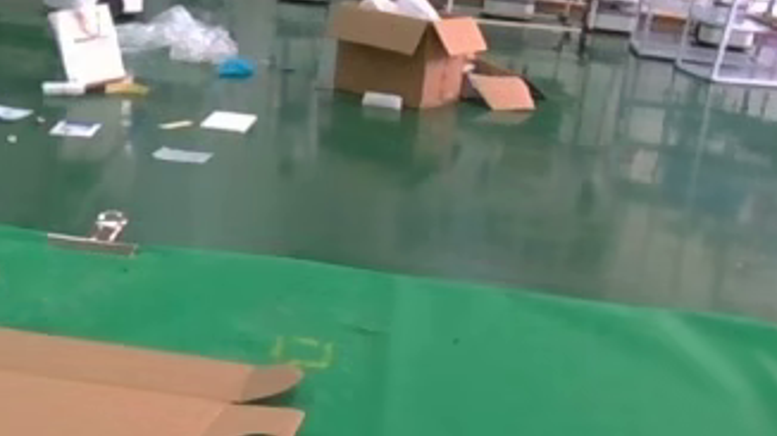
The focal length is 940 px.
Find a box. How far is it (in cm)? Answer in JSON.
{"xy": [392, 53], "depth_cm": 414.3}
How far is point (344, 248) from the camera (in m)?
2.77
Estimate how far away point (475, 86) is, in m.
4.39
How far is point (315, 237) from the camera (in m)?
2.84
